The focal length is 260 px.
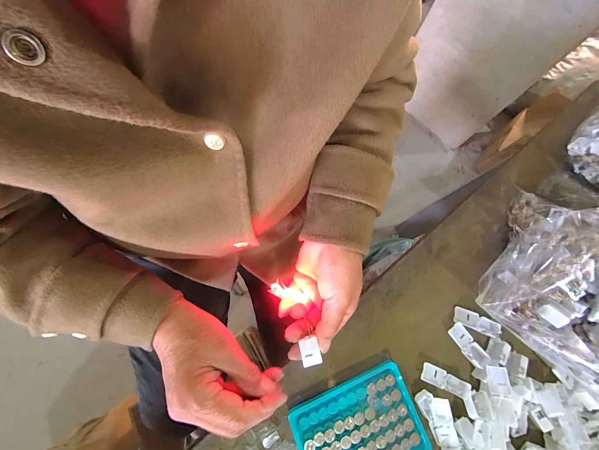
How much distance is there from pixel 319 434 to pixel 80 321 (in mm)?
250

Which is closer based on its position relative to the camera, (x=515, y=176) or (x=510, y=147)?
(x=515, y=176)

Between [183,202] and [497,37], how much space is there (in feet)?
3.506

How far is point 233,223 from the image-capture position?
0.221 m

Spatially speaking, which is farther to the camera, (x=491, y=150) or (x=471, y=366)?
(x=491, y=150)

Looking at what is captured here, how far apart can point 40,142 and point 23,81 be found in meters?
0.056

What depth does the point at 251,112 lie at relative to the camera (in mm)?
196

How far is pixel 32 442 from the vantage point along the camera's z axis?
75.2 centimetres

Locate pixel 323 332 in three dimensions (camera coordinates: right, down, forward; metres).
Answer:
(0.023, 0.104, 0.254)

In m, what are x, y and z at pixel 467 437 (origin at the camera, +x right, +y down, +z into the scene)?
(0.176, 0.222, 0.273)

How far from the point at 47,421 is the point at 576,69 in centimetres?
225.8

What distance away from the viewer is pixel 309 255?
27.8 cm

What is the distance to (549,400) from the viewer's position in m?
0.285

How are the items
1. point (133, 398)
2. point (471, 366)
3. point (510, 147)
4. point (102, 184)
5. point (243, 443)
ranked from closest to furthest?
1. point (102, 184)
2. point (243, 443)
3. point (471, 366)
4. point (133, 398)
5. point (510, 147)

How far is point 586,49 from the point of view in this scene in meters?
1.042

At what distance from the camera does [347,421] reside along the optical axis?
273mm

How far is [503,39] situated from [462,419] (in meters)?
1.033

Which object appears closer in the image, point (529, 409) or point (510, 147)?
point (529, 409)

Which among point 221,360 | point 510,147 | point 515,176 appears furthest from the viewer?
point 510,147

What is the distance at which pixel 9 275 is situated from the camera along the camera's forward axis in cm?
21.5

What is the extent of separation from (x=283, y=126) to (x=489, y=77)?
1.069 m

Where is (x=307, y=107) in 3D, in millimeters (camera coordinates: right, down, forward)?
(6, -83, 186)

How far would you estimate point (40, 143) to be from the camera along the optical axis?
5.51 inches
